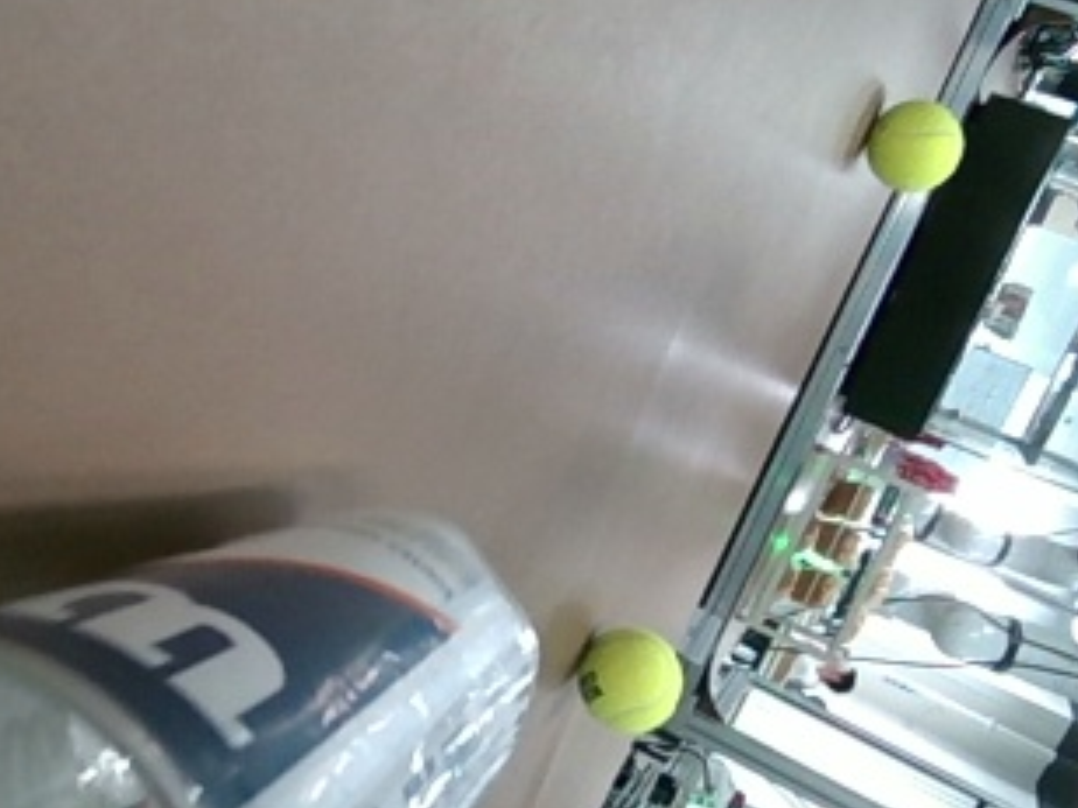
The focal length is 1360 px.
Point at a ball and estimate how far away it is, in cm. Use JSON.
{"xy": [628, 673], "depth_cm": 86.0}
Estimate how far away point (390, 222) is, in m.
0.306
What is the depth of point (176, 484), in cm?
26.8
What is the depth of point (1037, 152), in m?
1.834
